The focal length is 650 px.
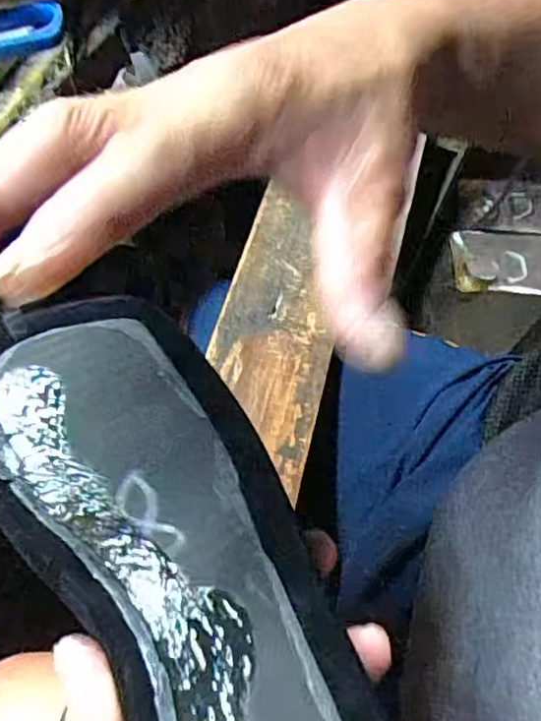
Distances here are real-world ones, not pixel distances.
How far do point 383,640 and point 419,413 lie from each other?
26.6 centimetres

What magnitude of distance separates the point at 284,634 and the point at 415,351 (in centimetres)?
34.0

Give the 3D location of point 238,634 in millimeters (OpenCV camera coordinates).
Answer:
(-10, 86, 202)

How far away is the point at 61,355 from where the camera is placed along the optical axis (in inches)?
10.89

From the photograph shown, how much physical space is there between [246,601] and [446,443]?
0.271 meters

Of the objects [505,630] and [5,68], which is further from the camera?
[5,68]

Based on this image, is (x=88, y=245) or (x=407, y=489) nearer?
(x=88, y=245)

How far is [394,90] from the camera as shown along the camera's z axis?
206 mm

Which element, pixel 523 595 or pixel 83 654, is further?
pixel 523 595

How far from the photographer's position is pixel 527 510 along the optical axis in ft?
0.946

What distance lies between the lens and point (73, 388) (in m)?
0.269

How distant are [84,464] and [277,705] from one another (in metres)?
0.113

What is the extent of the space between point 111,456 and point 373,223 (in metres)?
0.133

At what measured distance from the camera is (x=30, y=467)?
0.246 m

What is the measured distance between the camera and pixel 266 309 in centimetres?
49.7

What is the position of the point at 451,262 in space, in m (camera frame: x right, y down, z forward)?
(0.259, -0.140, 0.932)

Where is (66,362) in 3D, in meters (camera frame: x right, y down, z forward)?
(-0.087, 0.001, 0.275)

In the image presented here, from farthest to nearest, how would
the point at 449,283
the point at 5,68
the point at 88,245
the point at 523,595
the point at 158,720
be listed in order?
the point at 449,283
the point at 5,68
the point at 523,595
the point at 158,720
the point at 88,245

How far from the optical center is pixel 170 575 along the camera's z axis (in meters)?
0.216

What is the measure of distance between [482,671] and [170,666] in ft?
0.482

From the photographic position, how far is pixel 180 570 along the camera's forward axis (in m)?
0.218

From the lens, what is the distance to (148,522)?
231 millimetres

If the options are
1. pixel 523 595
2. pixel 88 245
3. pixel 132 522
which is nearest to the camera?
pixel 88 245
